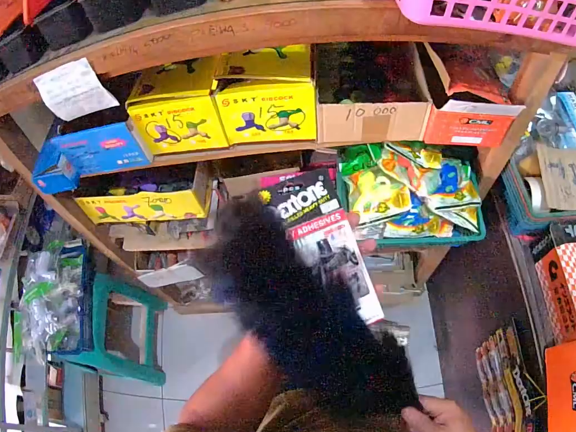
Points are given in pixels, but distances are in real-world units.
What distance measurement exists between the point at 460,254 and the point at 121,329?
1317 mm

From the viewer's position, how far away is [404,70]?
0.616 metres

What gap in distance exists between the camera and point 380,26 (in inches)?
13.64

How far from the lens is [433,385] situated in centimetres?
117.9

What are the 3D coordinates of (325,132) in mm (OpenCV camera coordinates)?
(60, -139, 558)

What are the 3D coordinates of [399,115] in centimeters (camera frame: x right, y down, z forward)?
(17.6, -16.4, 51.7)

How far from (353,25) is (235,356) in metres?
0.398

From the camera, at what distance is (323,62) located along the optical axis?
0.666 meters

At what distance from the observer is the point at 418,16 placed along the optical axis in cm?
27.8

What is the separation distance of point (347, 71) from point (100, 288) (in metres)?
1.031

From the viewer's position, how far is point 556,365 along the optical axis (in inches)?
17.92

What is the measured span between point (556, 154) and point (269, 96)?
56.6 cm

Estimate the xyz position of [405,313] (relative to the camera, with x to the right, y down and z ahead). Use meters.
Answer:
(0.452, 0.385, 1.249)

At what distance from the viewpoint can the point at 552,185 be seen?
51.1cm

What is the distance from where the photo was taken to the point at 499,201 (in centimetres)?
68.8

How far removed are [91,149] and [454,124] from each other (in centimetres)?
64.0

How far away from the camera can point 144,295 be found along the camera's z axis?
128.6 centimetres
